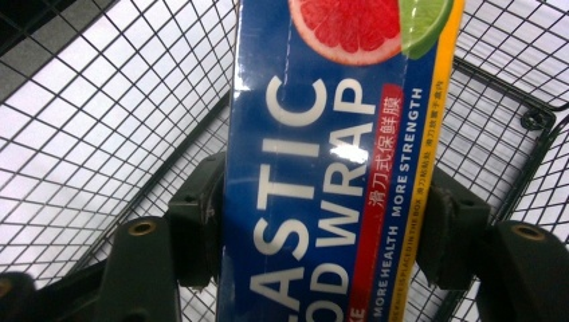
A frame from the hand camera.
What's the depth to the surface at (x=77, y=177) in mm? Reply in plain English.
The surface at (x=77, y=177) has a depth from the camera of 212 mm.

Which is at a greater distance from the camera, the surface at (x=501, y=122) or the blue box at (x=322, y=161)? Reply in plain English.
In this photo, of the surface at (x=501, y=122) and the blue box at (x=322, y=161), the more distant one is the surface at (x=501, y=122).

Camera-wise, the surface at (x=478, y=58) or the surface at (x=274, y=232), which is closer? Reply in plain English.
Weighing the surface at (x=478, y=58) against the surface at (x=274, y=232) for camera distance, the nearer is the surface at (x=274, y=232).

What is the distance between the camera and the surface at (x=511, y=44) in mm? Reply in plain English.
Relative to the camera, the surface at (x=511, y=44) sits at a depth of 222 mm.

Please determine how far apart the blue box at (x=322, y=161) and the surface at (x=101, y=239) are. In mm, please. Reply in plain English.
Straight-line distance, the blue box at (x=322, y=161) to the surface at (x=101, y=239): 197 mm.

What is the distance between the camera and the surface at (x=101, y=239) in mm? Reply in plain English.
The range from the camera to the surface at (x=101, y=239) is 199 mm.

